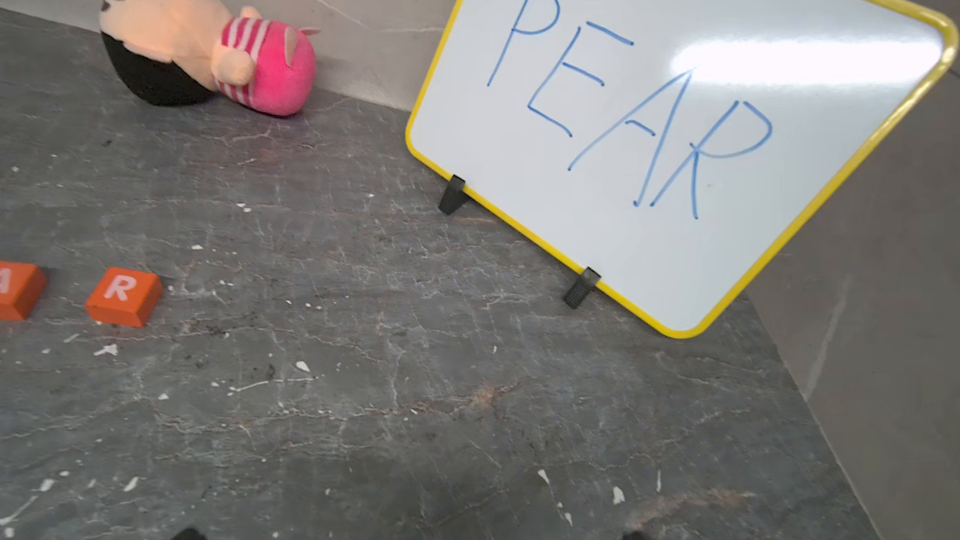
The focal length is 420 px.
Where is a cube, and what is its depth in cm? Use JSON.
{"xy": [127, 294], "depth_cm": 25.5}
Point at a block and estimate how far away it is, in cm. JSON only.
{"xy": [2, 290], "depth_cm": 24.0}
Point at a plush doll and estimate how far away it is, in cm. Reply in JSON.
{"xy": [182, 49], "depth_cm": 35.2}
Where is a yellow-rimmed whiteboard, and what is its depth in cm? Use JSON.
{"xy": [665, 85], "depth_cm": 29.0}
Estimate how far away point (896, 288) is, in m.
0.35
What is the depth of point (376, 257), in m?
0.33
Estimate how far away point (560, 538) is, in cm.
23.2
